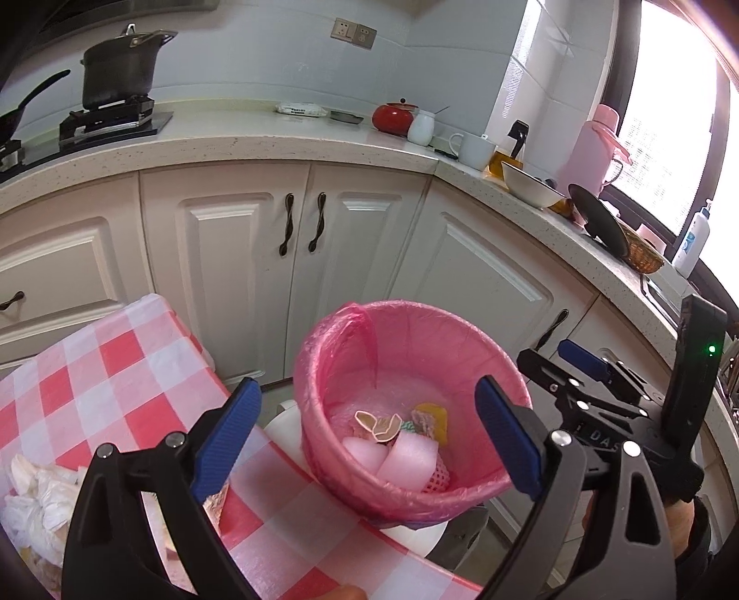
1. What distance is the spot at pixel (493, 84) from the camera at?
59.1 cm.
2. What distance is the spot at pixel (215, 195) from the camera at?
38.8 cm.
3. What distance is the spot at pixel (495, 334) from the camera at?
56.0 cm.
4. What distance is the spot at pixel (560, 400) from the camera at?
13.6 cm.
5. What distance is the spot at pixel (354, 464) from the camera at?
17.6 cm.
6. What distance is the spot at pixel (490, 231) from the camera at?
52.4 cm.
